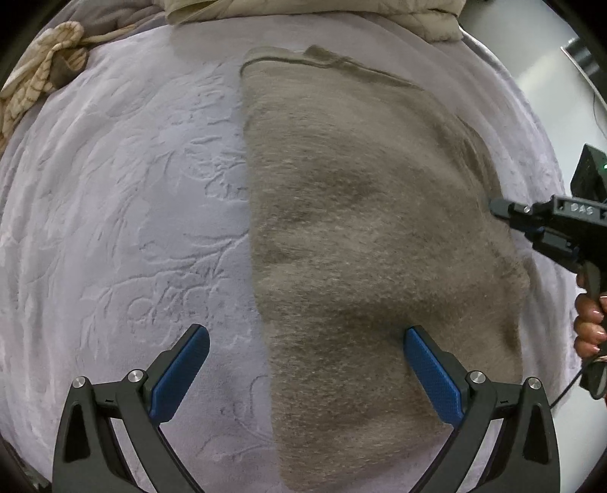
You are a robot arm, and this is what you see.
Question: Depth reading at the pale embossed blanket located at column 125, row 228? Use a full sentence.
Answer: The estimated depth of the pale embossed blanket located at column 125, row 228 from the camera is 0.12 metres.

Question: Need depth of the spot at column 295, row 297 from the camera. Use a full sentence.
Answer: The distance from the camera to the spot at column 295, row 297 is 0.10 metres.

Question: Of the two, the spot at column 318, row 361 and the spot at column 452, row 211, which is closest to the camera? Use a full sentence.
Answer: Depth-wise, of the spot at column 318, row 361 and the spot at column 452, row 211, the nearer is the spot at column 318, row 361.

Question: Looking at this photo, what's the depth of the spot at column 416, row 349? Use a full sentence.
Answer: In this image, the depth of the spot at column 416, row 349 is roughly 0.09 metres.

